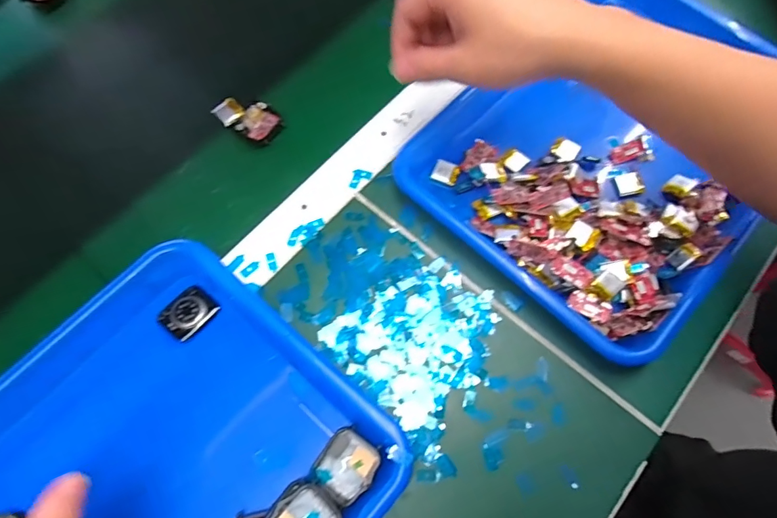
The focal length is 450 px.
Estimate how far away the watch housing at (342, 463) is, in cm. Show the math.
Endpoints: (367, 440), (326, 491)
Real size: about 4.4 cm
Size in the image = sqrt((367 - 326)^2 + (491 - 440)^2) = 65 px
Distance from the camera = focal length * real size / size in the image = 450 * 4.4 / 65 = 30.5 cm
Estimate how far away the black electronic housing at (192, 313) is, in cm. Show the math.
Endpoints: (169, 333), (207, 294)
Real size: about 4.1 cm
Size in the image = sqrt((207 - 169)^2 + (333 - 294)^2) = 54 px
Distance from the camera = focal length * real size / size in the image = 450 * 4.1 / 54 = 34.2 cm
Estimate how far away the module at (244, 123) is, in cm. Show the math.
Endpoints: (222, 101), (276, 136)
Real size: about 5.8 cm
Size in the image = sqrt((276 - 222)^2 + (136 - 101)^2) = 64 px
Distance from the camera = focal length * real size / size in the image = 450 * 5.8 / 64 = 40.8 cm
